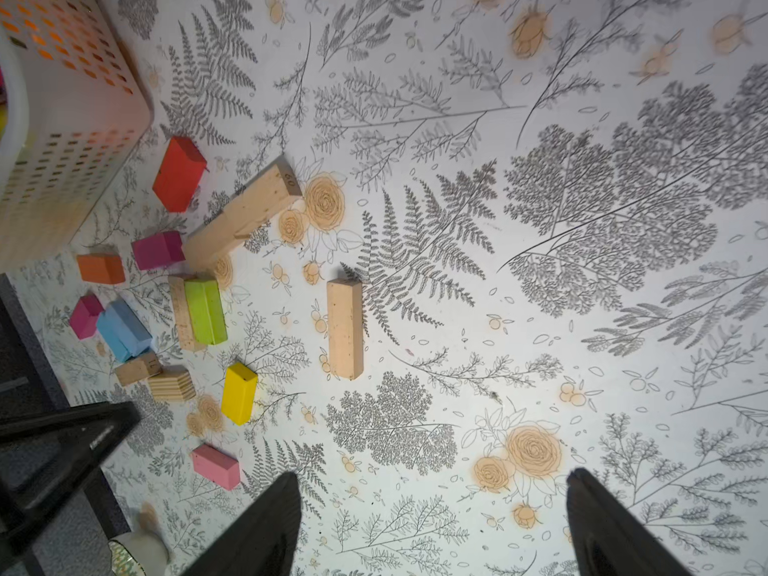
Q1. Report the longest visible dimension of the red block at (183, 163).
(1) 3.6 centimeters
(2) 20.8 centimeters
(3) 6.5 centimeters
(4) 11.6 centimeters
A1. (3)

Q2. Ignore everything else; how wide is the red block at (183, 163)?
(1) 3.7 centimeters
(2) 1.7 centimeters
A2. (1)

